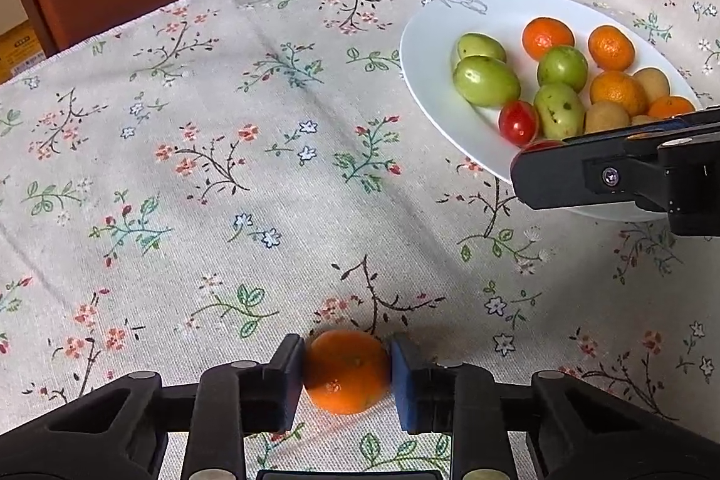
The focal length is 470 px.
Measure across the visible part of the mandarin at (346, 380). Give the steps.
Physical size ≈ 2.8 cm
Endpoints: (346, 329), (346, 415)
Apparent size = 415 - 329 = 86 px
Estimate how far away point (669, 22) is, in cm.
30.0
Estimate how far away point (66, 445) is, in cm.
6.2
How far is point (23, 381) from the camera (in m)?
0.16
